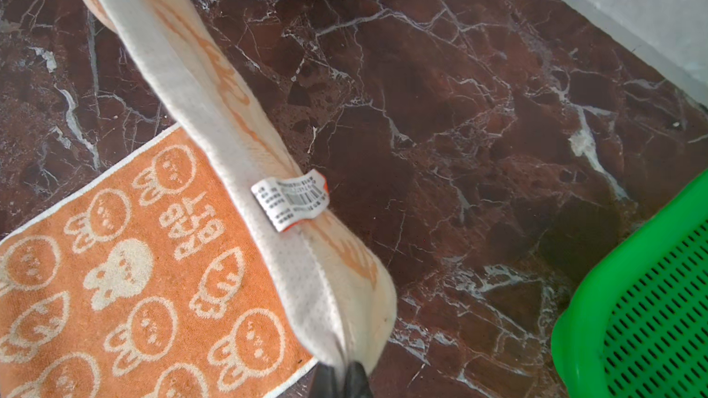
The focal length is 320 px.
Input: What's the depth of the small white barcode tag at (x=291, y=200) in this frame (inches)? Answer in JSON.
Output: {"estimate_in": 4.1}
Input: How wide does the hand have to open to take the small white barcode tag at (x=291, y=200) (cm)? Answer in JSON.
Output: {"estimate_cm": 1.4}
